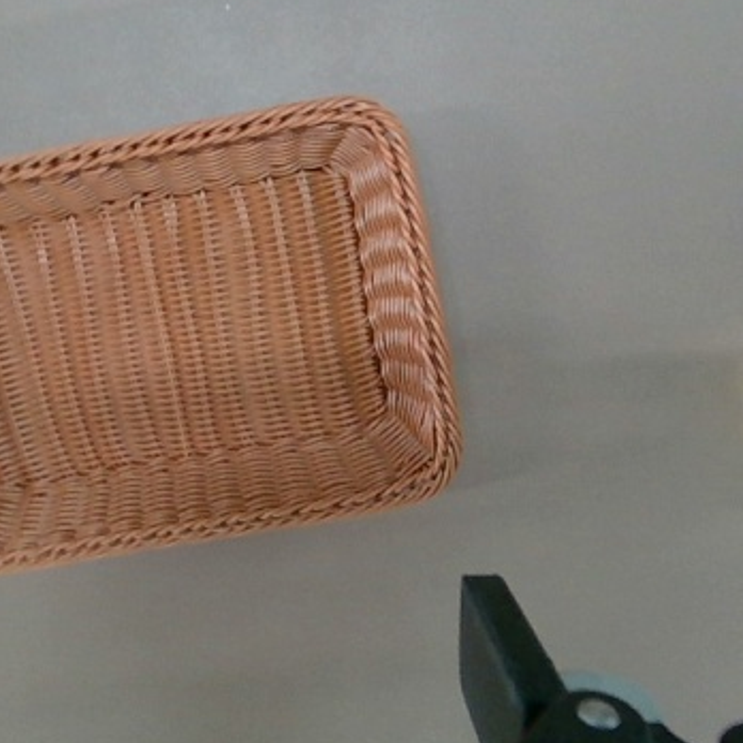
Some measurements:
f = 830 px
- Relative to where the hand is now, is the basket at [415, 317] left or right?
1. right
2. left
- 1.
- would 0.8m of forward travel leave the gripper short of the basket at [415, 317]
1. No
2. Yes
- 1.
